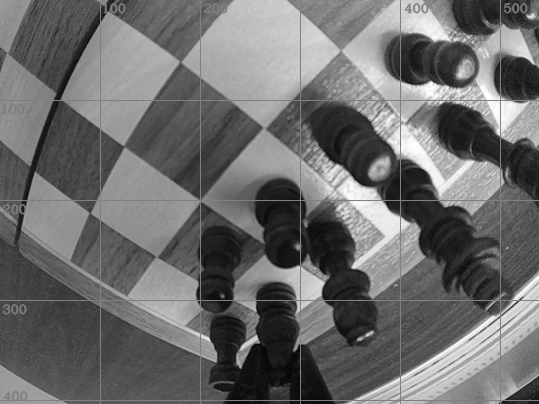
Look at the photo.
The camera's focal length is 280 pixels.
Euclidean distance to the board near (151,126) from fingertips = 8.8 cm.
